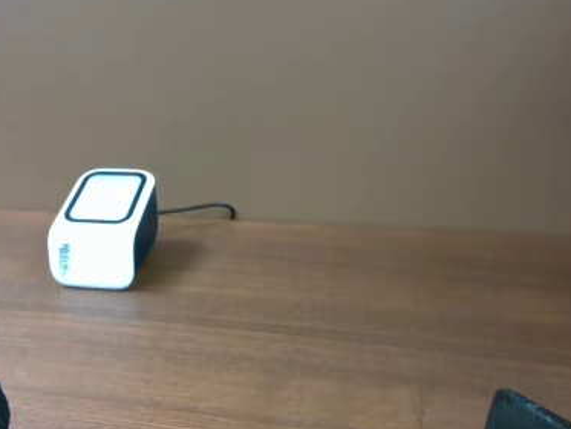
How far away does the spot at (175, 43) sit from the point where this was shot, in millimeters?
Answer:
Roughly 558 millimeters.
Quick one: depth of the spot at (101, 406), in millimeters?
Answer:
338 millimeters.
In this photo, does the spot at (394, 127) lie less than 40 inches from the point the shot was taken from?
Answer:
Yep.
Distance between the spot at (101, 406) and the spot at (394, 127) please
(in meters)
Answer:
I get 0.418 meters.
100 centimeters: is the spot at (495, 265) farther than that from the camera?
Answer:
Nope.
